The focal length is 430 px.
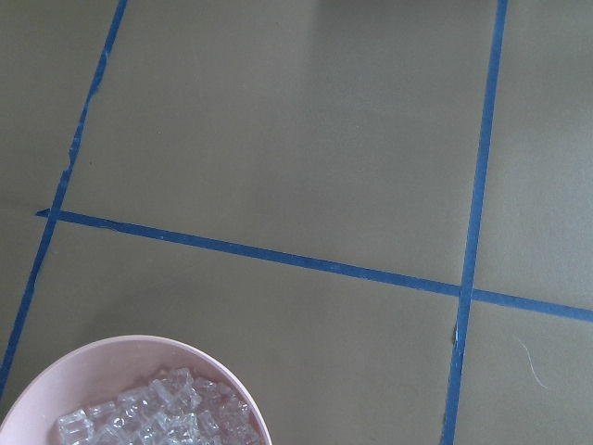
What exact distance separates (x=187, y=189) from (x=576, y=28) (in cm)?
42.8

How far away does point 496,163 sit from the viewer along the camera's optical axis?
41.1 cm

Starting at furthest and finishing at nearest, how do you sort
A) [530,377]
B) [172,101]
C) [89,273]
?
1. [172,101]
2. [89,273]
3. [530,377]

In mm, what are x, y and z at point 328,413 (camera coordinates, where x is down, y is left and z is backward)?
(168, -27, -375)

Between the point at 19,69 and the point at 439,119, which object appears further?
the point at 19,69

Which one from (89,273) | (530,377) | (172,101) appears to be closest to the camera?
(530,377)

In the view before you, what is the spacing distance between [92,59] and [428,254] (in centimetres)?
40.1

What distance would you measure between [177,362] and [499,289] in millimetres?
289

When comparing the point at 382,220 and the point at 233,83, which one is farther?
the point at 233,83

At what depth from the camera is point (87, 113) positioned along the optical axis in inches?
17.49

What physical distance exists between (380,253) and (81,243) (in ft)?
0.947

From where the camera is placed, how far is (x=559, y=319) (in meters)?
0.380

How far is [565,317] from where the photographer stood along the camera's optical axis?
0.381m

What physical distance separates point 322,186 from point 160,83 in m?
0.202

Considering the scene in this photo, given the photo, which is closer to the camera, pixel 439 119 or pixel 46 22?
pixel 439 119

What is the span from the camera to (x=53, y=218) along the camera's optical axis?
42.3 cm

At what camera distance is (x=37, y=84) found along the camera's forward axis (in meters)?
0.454

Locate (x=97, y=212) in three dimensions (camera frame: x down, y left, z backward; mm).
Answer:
(-8, 197, -422)

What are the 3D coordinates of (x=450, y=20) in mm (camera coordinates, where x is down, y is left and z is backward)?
(-208, -159, -444)

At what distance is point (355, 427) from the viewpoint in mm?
371

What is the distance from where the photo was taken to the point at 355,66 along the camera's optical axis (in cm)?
43.9

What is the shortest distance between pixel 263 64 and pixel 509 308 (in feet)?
1.100

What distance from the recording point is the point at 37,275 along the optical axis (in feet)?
1.354
